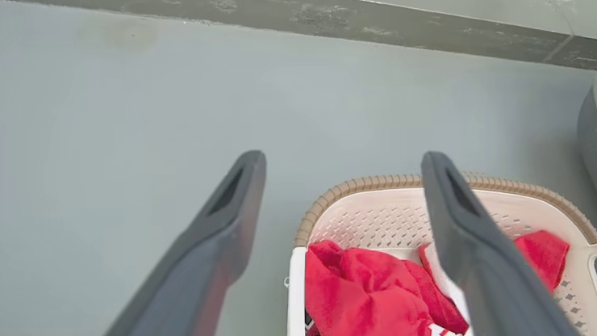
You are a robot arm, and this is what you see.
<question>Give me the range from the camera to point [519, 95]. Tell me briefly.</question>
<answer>Estimated at 61.1 centimeters.</answer>
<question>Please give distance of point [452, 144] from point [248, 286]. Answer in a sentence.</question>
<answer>I'd say 32.9 centimeters.</answer>
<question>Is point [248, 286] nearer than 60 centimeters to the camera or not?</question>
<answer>yes</answer>
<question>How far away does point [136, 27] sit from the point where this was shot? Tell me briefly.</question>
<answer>51.3 centimeters, roughly.</answer>
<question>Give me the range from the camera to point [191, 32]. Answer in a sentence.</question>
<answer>That's 52.9 centimeters.</answer>
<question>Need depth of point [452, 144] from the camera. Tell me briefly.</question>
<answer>Looks like 53.5 centimeters.</answer>
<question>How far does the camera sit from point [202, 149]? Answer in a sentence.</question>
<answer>It's about 45.9 centimeters away.</answer>
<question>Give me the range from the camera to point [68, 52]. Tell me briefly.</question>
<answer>Maybe 47.7 centimeters.</answer>
